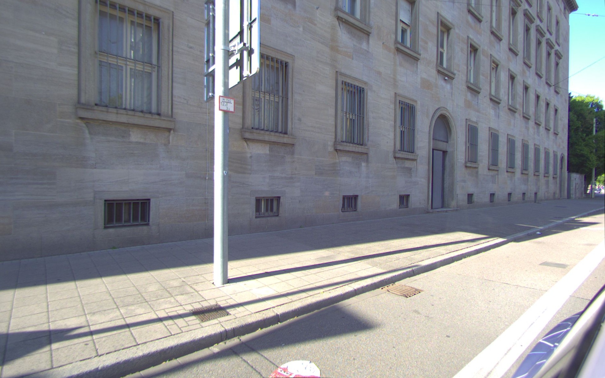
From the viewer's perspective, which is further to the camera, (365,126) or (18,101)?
(365,126)

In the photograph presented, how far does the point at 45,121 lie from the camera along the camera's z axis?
5323 mm

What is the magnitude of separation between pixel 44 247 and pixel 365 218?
8700 millimetres

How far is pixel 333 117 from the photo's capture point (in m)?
9.85

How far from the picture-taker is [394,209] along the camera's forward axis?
12.1 m

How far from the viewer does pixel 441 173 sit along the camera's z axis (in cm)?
1507

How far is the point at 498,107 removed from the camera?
19249mm

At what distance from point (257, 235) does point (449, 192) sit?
11.8m

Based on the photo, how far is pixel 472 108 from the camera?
16.7 meters

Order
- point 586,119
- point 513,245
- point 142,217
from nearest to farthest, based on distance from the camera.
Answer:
point 142,217
point 513,245
point 586,119

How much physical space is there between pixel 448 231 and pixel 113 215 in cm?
857

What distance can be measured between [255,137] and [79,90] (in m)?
3.70

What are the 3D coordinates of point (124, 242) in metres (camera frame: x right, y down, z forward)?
(-3.37, 1.07, 6.08)

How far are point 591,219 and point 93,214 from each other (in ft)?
62.4

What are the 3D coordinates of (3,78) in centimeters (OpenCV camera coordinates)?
(-469, -164, 498)

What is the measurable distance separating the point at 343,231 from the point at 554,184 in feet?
100

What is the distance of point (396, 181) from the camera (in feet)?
40.0

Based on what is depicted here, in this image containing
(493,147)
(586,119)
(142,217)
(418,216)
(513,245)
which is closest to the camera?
(142,217)

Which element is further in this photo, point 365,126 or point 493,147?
point 493,147

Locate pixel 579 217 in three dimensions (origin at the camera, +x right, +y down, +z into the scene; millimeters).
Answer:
(13696, 1509, 15245)

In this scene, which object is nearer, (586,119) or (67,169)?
(67,169)

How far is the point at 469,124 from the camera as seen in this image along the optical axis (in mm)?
16581

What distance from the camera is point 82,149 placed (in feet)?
18.6
